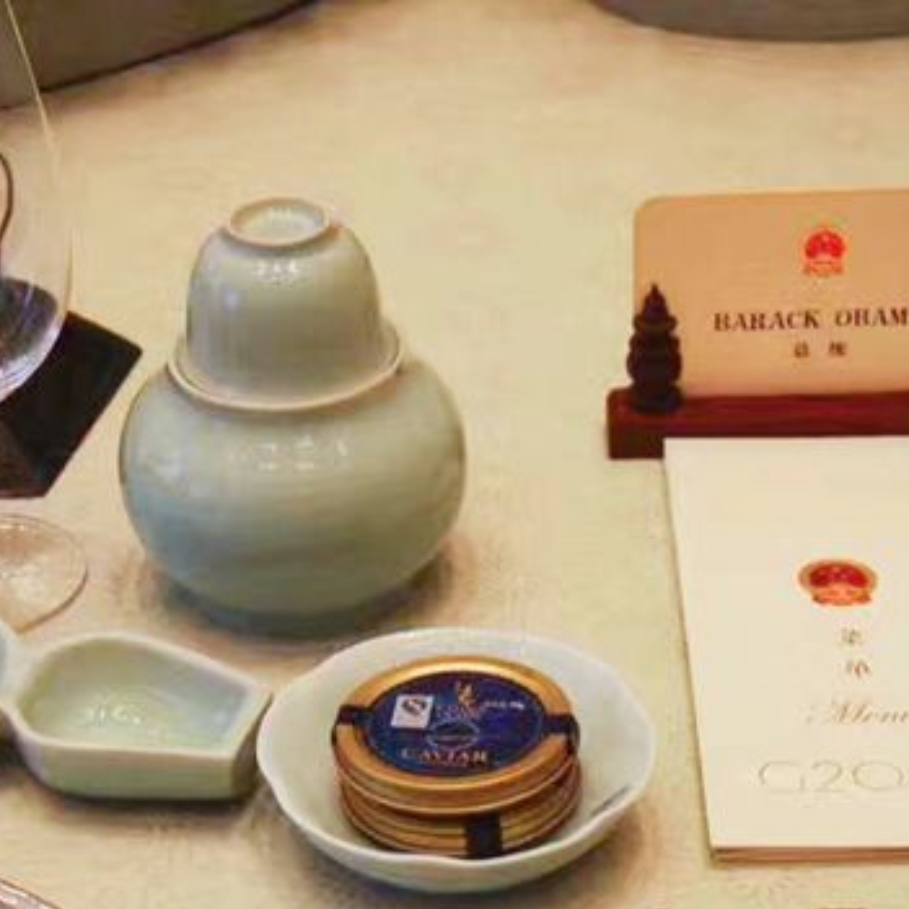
depth of the celadon gourd-shaped vase Answer: Roughly 0.937 metres.
Camera-to-name card @ (822, 283) range? Answer: Roughly 1.032 metres.
In this photo, does the menu card @ (853, 656) lie less than 0.6 metres from the point the shot was taken from? Answer: No.
Measure the straight-line distance from the small white ceramic dish @ (348, 669) to the wooden name card stand @ (811, 413). Answer: Roughly 0.209 metres.
I'd like the distance from the camera to the spot at pixel (332, 374). Answer: Roughly 0.940 metres.
How much distance separates the camera from the spot at pixel (221, 853)? Answer: Roughly 0.895 metres.
what depth is the wooden name card stand at Answer: Roughly 1.050 metres.
